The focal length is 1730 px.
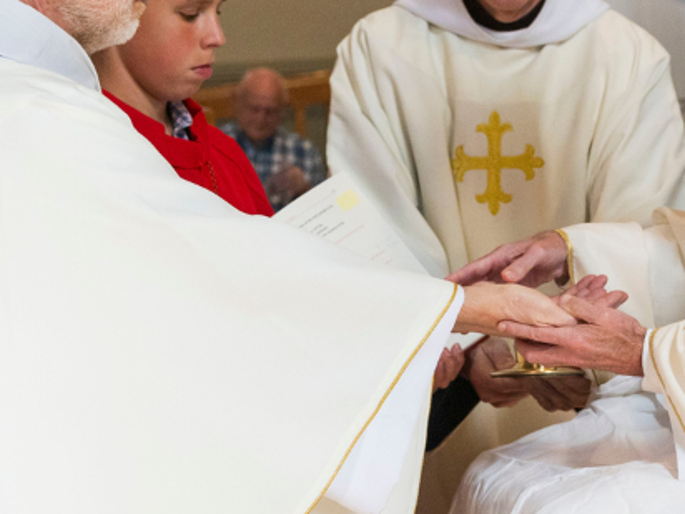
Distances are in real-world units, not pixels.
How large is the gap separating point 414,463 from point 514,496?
147 millimetres

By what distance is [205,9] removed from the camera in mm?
2851

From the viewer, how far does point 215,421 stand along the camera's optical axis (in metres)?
2.10

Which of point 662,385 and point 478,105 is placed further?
point 478,105

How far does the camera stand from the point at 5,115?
2070 millimetres

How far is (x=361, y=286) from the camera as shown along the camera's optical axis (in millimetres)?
2173

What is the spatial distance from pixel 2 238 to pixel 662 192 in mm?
1665

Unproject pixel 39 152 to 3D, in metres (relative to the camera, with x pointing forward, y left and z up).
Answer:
(2.06, 0.35, 0.12)

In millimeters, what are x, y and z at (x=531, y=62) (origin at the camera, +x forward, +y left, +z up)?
(3458, -380, 392)

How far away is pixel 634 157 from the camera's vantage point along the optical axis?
3.36 meters

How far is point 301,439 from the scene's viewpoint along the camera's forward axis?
6.92 feet

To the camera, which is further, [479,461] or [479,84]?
[479,84]

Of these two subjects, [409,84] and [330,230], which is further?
[409,84]

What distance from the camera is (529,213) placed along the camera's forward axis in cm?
346

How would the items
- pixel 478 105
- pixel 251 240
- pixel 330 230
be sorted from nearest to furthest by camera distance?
pixel 251 240 → pixel 330 230 → pixel 478 105

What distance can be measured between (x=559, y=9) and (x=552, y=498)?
4.60ft

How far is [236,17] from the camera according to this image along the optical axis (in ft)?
27.0

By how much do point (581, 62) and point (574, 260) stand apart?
0.74 meters

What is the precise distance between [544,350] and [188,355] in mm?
556

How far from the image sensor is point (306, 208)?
2483 mm

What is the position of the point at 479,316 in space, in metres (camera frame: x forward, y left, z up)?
(2.36, -0.19, -0.08)

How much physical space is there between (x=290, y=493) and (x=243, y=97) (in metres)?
4.79

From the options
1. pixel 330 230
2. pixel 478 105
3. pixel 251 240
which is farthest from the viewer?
pixel 478 105
